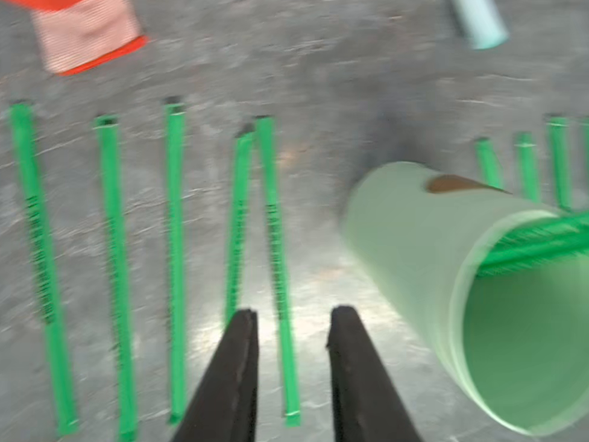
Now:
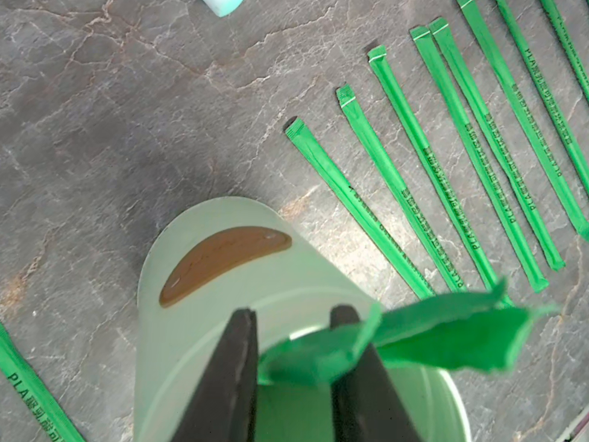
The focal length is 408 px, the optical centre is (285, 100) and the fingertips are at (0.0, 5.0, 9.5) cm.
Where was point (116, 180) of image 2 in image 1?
[368, 120]
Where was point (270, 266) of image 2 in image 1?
[508, 197]
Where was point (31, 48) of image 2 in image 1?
[356, 17]
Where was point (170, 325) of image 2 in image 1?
[439, 204]
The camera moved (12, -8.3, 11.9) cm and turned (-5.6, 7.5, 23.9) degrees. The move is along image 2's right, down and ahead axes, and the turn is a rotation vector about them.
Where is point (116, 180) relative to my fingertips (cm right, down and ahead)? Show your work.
Same point in image 1: (368, 120)
Lens distortion: small
With the camera's turn undone = (368, 120) rotated by (5.6, -7.5, -23.9) degrees = (308, 57)
Disparity in x = 308 - 116 = 192 px
Pixels from centre = 308 - 285 = 23 px
Depth = (focal length * move right - pixels from centre * move ahead) / disparity = (408 * 12 - 23 * 11.9) / 192 = (4896 - 273.7) / 192 = 4622.3 / 192 = 24.1 cm
Right of the camera ~ -10.1 cm
Down from the camera ~ 4.4 cm
From the fingertips = (right, down, depth) - fingertips = (-10.1, 4.4, 24.1) - (0.0, 5.0, 9.5) = (-10.1, -0.6, 14.6) cm
If I closed now, would that point be between the fingertips? no
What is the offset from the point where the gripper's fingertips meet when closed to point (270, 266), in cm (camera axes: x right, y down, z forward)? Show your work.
Same point in image 1: (508, 197)
Lens distortion: small
With the camera's turn undone = (508, 197) rotated by (5.6, -7.5, -23.9) degrees = (453, 71)
Disparity in y = 71 - 266 = -195 px
Pixels from centre = 71 - 100 = -29 px
Depth = (focal length * move down - pixels from centre * move ahead) / disparity = (408 * (-8.3) - (-29) * 11.9) / (-195) = (-3386.4 - (-345.1)) / (-195) = -3041.3 / (-195) = 15.6 cm
Right of the camera ~ -0.6 cm
Down from the camera ~ 6.0 cm
From the fingertips = (right, down, depth) - fingertips = (-0.6, 6.0, 15.6) - (0.0, 5.0, 9.5) = (-0.6, 1.0, 6.1) cm
If I closed now, would that point be between the fingertips? no
